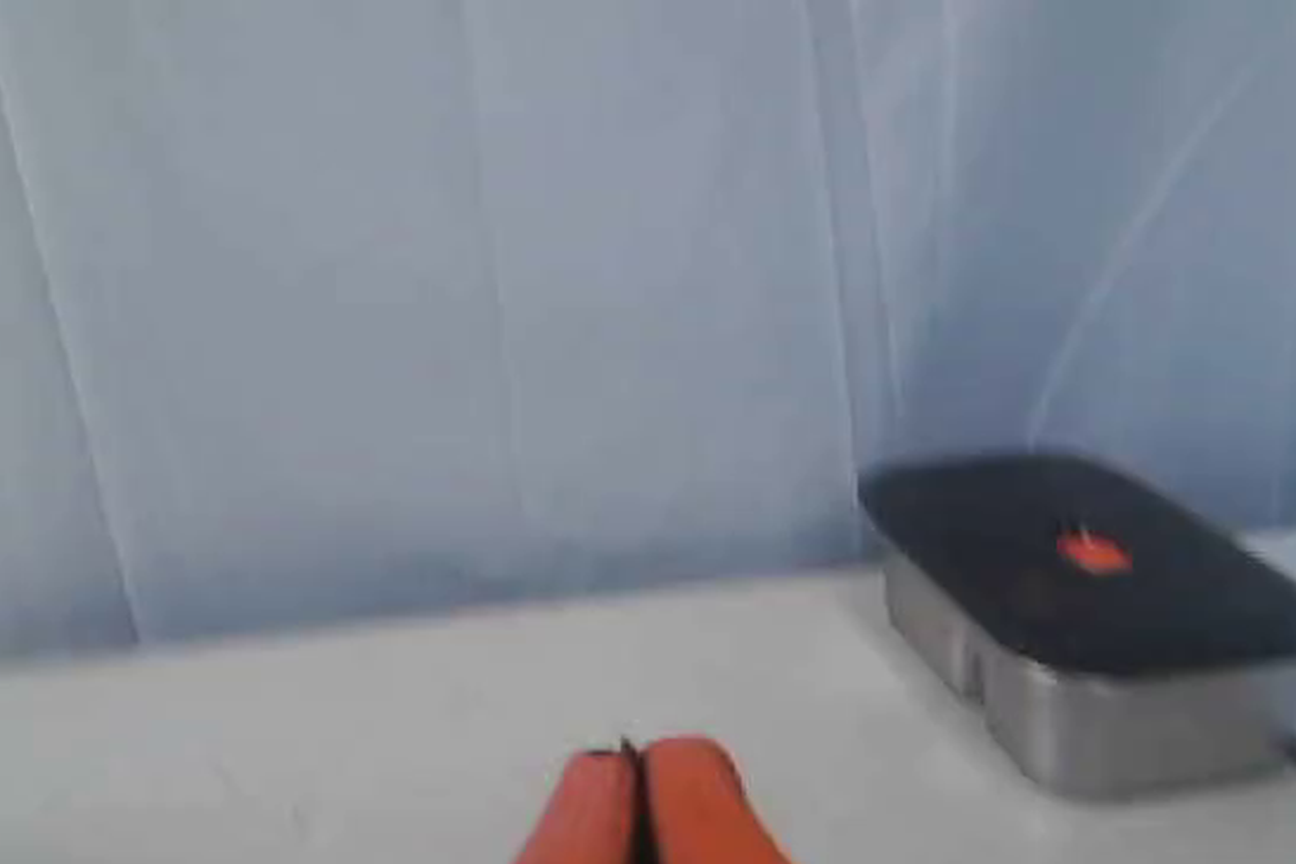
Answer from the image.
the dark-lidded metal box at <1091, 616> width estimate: 25.2 cm
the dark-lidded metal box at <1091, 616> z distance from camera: 51.0 cm
